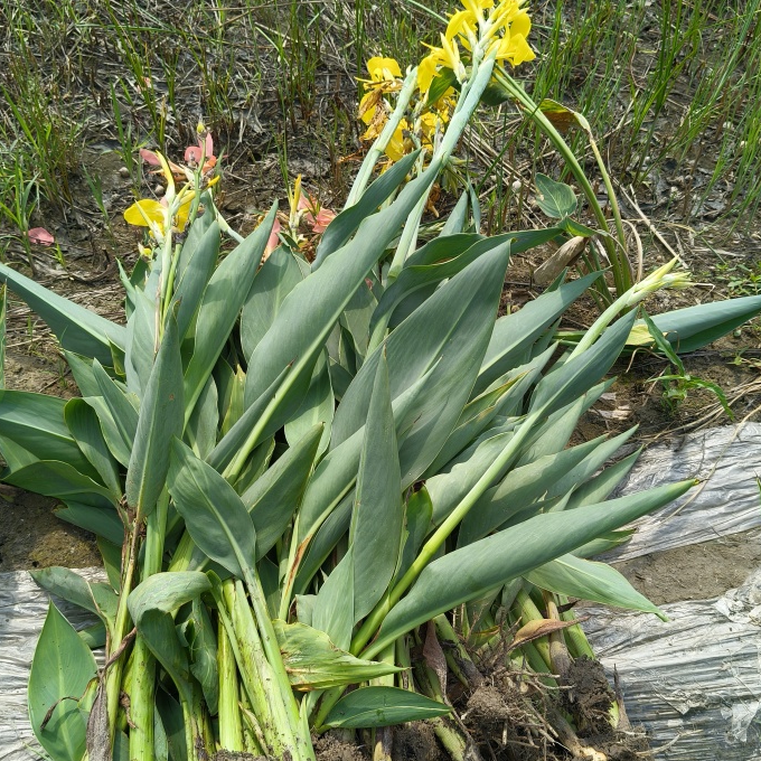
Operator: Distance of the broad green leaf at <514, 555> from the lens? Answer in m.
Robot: 1.003 m
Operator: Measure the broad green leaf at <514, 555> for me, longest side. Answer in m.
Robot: 0.312 m
